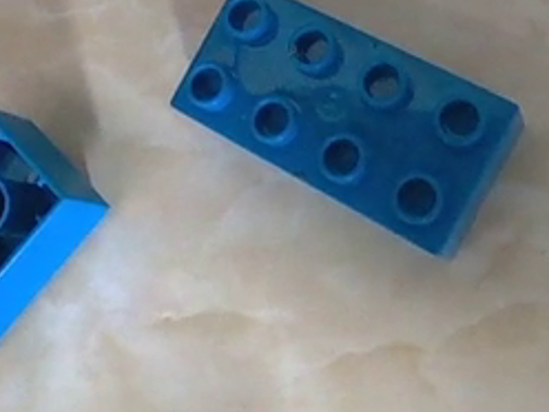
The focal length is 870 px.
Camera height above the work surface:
180 mm
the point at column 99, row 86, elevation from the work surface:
0 mm
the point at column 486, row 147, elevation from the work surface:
20 mm
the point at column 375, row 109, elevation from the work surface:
23 mm
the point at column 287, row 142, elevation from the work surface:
21 mm
